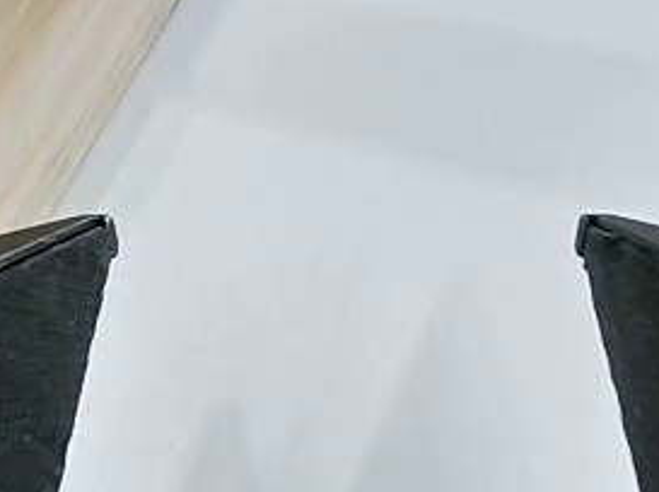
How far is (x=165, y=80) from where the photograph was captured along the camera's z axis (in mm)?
152

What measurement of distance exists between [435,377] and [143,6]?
9.8 centimetres

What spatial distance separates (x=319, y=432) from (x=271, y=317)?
0.071 feet

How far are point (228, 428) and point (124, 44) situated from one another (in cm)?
8.2

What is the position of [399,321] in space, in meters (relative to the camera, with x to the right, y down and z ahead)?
(0.012, 0.013, 0.126)

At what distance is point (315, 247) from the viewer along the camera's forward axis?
0.134 meters

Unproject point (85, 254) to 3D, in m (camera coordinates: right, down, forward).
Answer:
(-0.031, 0.001, 0.096)

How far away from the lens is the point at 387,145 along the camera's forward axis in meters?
0.146

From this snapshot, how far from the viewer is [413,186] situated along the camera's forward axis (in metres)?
0.141

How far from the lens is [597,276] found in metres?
0.097

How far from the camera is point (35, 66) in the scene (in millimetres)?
127

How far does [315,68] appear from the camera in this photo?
0.156 meters

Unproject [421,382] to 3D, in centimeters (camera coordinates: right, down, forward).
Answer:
(1.5, 2.2, 12.0)

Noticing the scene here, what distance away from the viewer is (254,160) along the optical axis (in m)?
0.143

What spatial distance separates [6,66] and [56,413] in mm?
67

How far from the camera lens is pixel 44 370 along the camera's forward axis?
84 millimetres

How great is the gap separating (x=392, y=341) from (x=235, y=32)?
0.260 feet
